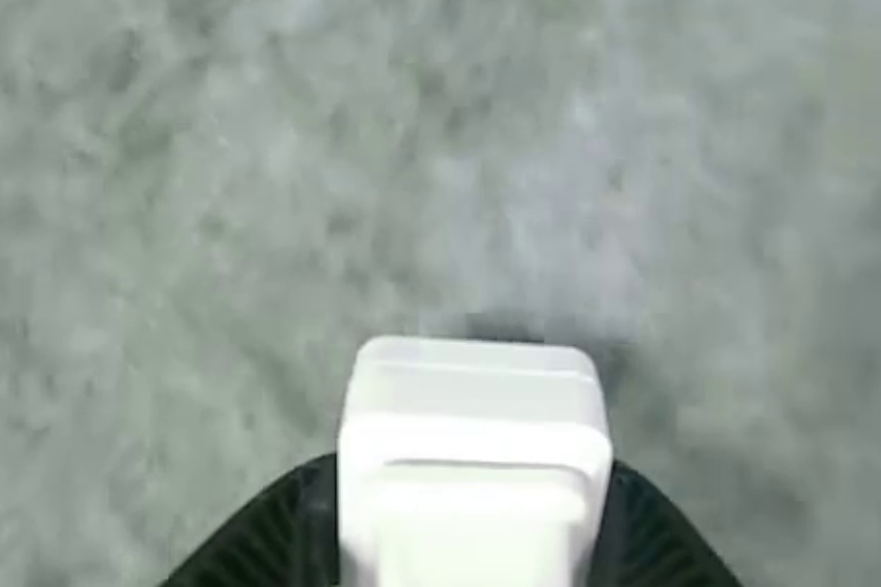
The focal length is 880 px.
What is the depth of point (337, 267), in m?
0.13
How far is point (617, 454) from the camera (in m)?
0.14
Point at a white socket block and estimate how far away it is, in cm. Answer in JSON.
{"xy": [474, 443], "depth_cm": 11.1}
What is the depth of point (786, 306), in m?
0.13
